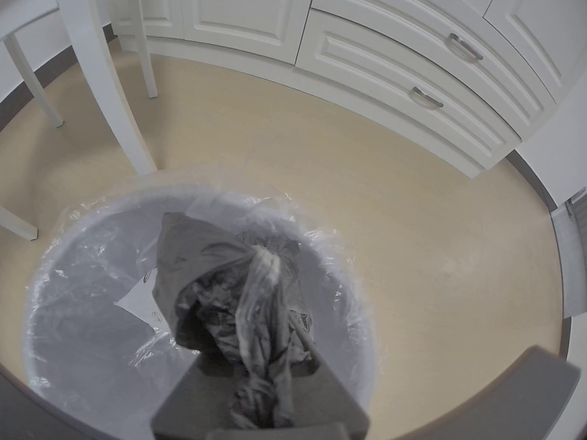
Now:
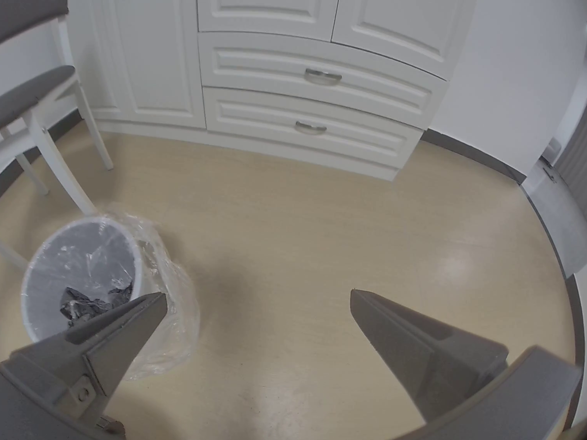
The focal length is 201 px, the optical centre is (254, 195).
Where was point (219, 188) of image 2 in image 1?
[313, 146]
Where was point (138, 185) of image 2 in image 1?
[198, 124]
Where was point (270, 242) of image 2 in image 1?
[380, 229]
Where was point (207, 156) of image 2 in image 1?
[290, 100]
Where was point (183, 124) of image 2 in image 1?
[263, 53]
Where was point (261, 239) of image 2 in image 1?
[371, 225]
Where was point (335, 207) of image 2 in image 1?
[434, 197]
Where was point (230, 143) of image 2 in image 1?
[319, 91]
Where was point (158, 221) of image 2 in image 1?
[235, 180]
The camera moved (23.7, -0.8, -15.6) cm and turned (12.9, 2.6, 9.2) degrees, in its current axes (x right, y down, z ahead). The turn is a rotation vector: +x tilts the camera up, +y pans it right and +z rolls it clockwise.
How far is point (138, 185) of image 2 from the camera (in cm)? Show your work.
Match in image 1: (198, 124)
Lens distortion: too large to triangulate
Depth by eye ~ 66.9 cm
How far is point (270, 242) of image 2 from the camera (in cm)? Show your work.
Match in image 1: (380, 229)
Lens distortion: too large to triangulate
Depth by eye ~ 55.1 cm
